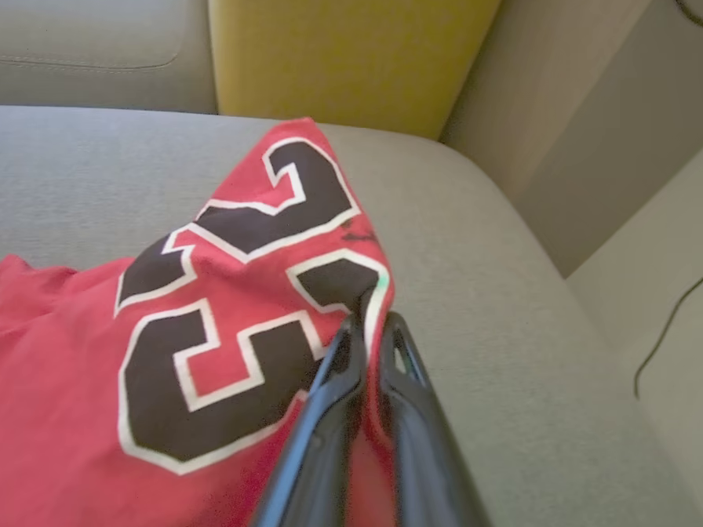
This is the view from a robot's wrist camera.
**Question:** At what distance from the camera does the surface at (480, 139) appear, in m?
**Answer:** 0.546 m, roughly.

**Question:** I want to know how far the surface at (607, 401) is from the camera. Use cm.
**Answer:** The depth is 26.2 cm.

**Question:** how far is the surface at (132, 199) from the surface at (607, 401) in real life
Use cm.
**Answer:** It comes to 37.8 cm.

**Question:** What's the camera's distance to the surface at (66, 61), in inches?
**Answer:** The depth is 18.6 in.

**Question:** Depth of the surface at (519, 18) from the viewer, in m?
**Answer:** Roughly 0.455 m from the viewpoint.

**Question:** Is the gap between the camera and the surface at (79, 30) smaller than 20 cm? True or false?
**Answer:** false

